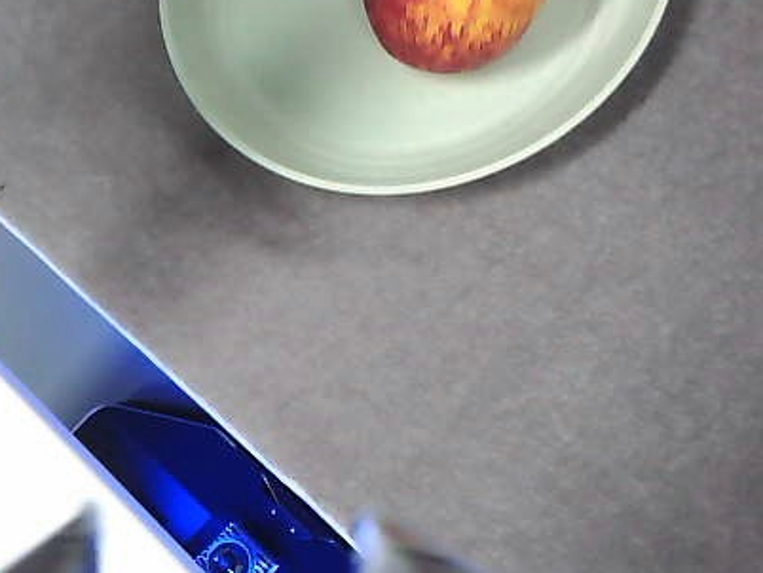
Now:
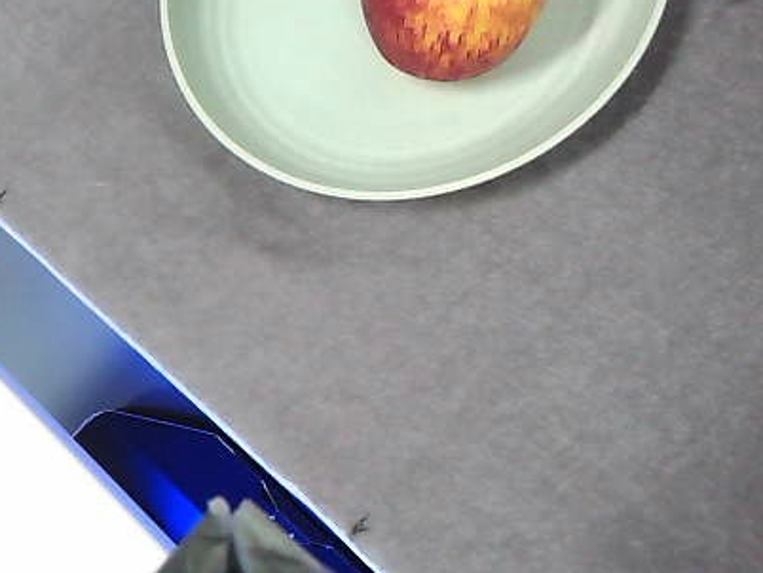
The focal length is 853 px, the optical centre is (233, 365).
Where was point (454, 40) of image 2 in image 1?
[456, 32]
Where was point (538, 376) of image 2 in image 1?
[539, 372]
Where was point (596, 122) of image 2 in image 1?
[600, 115]
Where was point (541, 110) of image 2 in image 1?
[544, 103]
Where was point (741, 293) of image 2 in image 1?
[745, 288]
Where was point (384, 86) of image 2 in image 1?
[385, 78]
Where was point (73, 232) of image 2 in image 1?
[71, 227]
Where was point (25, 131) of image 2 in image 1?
[23, 125]
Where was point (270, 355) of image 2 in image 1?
[270, 351]
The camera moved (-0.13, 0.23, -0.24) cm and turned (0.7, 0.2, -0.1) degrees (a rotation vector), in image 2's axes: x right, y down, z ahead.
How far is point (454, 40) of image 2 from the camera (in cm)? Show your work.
Match in image 1: (456, 32)
Lens distortion: small
With the camera's turn undone = (456, 32) rotated by (-0.7, -0.2, 0.1) degrees = (452, 45)
Disparity in y = 45 - 40 = 5 px, too small to triangulate
Depth ~ 30.5 cm
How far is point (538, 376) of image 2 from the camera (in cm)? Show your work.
Match in image 1: (539, 372)
Lens distortion: small
With the camera's turn undone = (539, 372) rotated by (-0.7, -0.2, 0.1) degrees = (536, 383)
Disparity in y = 383 - 376 = 7 px, too small to triangulate
Depth ~ 32.2 cm
